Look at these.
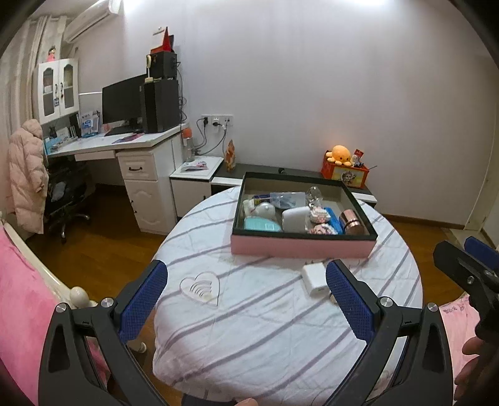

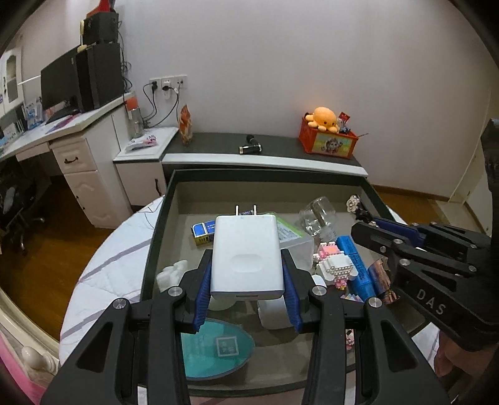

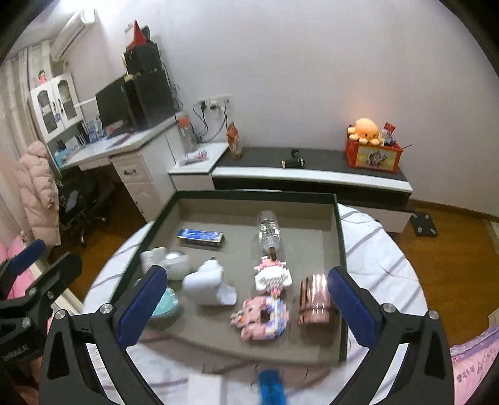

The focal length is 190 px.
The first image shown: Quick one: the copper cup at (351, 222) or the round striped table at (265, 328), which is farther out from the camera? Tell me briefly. I think the copper cup.
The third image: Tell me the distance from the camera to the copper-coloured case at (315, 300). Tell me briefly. About 0.176 metres from the camera.
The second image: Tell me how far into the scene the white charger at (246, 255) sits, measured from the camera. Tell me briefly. Close to 0.101 metres.
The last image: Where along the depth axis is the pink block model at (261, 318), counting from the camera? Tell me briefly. 0.188 metres or so.
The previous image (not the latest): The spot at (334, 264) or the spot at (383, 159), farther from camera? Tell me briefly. The spot at (383, 159) is more distant.
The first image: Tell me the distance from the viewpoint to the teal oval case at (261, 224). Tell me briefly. 0.357 metres from the camera.
